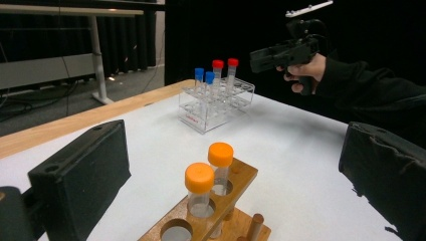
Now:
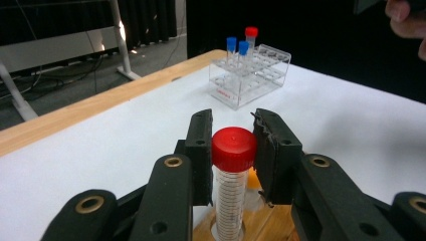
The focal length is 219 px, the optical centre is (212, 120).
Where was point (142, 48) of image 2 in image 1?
[120, 76]
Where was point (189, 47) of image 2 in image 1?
[166, 76]
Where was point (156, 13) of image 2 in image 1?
[136, 44]
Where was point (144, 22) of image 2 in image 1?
[123, 51]
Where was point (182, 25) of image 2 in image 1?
[160, 56]
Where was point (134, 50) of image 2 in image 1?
[111, 77]
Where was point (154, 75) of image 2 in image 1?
[127, 101]
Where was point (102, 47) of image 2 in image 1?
[78, 73]
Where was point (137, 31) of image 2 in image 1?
[116, 59]
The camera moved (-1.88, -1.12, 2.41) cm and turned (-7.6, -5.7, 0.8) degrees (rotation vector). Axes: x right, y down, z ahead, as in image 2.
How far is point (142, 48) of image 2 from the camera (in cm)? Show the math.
In image 1: (120, 76)
Lens distortion: small
Corrected for the turn = (120, 76) rotated by (7.6, 5.7, -0.8) degrees = (141, 48)
Disparity in x = 141 - 142 = -1 px, too small to triangulate
Depth by eye ≈ 235.3 cm
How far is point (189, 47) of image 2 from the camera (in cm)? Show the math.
In image 1: (166, 76)
Lens distortion: small
Corrected for the turn = (166, 76) rotated by (7.6, 5.7, -0.8) degrees = (186, 46)
Disparity in x = 186 - 189 = -3 px, too small to triangulate
Depth by eye ≈ 159.3 cm
